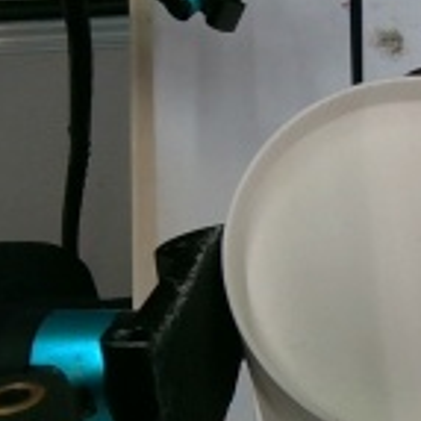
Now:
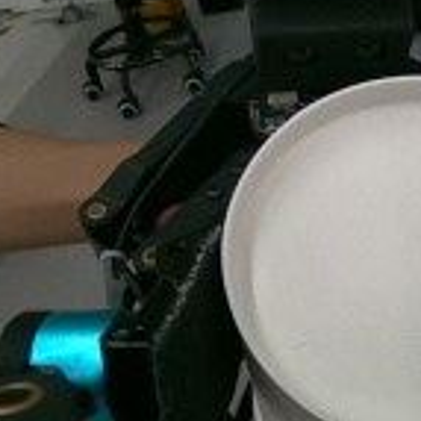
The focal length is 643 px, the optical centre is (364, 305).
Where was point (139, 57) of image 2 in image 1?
out of view
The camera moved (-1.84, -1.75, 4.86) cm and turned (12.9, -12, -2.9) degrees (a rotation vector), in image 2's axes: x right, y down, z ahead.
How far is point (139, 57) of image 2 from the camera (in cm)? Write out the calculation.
In image 1: out of view, so can't triangulate
Estimated depth: about 198.5 cm
